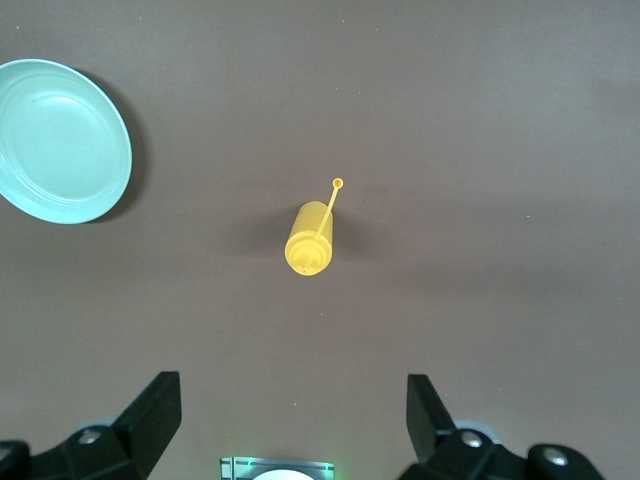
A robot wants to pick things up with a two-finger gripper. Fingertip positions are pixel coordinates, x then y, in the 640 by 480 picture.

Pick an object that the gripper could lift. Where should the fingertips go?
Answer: [[297, 215], [335, 263]]

